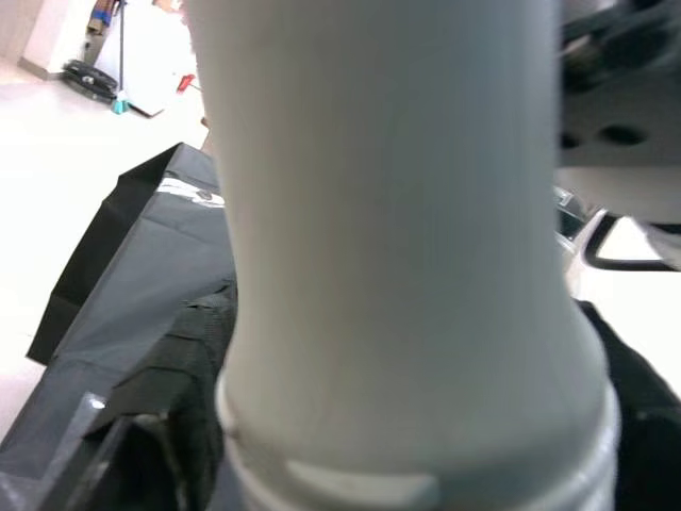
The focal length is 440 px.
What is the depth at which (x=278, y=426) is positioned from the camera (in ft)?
0.20

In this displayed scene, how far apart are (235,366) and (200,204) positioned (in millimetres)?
449

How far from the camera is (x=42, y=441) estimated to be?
204mm

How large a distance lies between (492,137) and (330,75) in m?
0.02

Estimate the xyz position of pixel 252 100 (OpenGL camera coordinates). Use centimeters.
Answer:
(-1.2, 2.1, -5.9)

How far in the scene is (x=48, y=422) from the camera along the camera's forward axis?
0.699 feet

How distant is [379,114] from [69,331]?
289 mm

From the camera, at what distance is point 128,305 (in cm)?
28.9

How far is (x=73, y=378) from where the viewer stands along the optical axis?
0.770ft

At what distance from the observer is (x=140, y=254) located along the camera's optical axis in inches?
13.60

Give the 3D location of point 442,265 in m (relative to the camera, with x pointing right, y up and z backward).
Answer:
(0.013, -0.002, -0.058)

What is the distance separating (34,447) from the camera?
203 millimetres

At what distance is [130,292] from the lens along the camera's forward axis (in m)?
0.30

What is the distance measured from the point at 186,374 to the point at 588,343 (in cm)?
6.0

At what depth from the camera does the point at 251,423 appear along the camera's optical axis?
6.2 centimetres

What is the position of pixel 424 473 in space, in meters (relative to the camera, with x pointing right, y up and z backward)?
(0.011, -0.030, -0.060)

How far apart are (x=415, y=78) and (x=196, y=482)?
6.6 centimetres

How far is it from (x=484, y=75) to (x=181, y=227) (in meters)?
0.40
